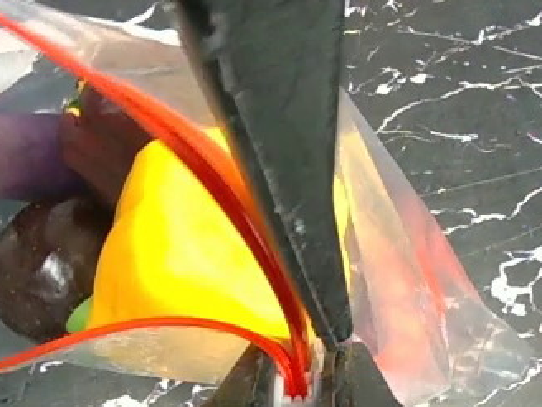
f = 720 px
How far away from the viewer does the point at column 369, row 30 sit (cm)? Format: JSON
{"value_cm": 43.5}
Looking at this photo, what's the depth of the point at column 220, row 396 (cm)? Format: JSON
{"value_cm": 10.5}
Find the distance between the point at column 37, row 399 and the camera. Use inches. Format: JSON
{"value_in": 14.8}
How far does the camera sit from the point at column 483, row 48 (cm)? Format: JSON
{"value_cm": 42.8}
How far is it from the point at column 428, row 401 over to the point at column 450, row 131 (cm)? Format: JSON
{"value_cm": 15.5}
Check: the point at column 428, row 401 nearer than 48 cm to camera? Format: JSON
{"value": true}
